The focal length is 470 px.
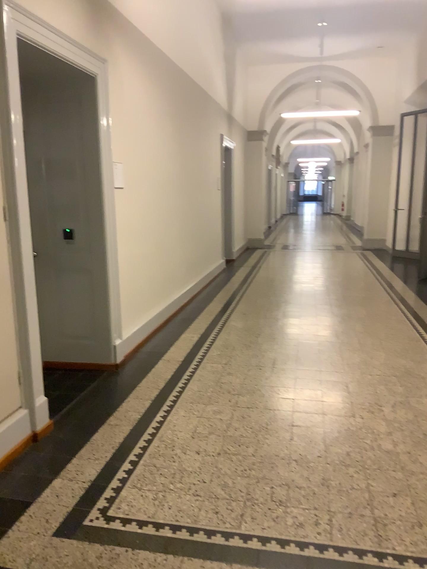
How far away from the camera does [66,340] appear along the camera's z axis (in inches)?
160

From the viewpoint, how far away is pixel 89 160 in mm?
3727

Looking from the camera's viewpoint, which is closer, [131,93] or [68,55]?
[68,55]

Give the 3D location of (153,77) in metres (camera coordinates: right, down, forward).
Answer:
(-0.61, -2.07, 4.89)

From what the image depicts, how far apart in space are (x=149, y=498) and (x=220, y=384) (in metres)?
1.45

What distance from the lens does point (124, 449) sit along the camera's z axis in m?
2.75

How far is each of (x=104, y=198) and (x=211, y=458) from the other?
2.17m

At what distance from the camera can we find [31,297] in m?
2.76

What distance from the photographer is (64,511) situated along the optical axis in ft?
7.27

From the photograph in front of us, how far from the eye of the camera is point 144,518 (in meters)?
2.18

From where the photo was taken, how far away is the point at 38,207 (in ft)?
12.8

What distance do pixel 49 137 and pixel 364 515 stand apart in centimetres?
338

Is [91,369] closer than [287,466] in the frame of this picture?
No

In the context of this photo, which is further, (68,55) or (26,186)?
(26,186)

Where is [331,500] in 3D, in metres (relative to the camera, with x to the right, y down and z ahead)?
(0.58, 1.08, 2.30)

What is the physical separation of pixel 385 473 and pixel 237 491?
80 cm

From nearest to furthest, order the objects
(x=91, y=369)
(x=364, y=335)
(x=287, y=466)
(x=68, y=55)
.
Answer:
1. (x=287, y=466)
2. (x=68, y=55)
3. (x=91, y=369)
4. (x=364, y=335)

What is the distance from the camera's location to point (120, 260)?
4.17 meters

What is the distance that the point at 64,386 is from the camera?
362cm

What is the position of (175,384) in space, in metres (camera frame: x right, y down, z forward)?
(-0.29, 0.83, 3.69)

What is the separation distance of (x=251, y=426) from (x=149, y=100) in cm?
337

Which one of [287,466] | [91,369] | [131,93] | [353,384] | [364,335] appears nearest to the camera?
[287,466]

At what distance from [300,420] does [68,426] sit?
1494 mm
